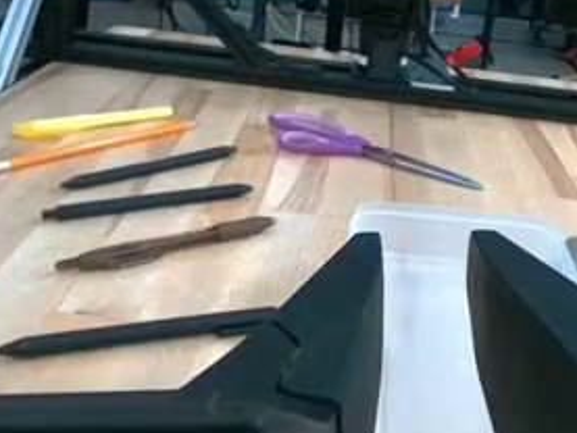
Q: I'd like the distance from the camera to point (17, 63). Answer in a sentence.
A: The photo places point (17, 63) at a depth of 0.680 m.
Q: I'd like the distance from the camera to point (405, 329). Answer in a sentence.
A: The photo places point (405, 329) at a depth of 0.371 m.
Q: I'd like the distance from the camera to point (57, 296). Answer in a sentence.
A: The photo places point (57, 296) at a depth of 0.383 m.
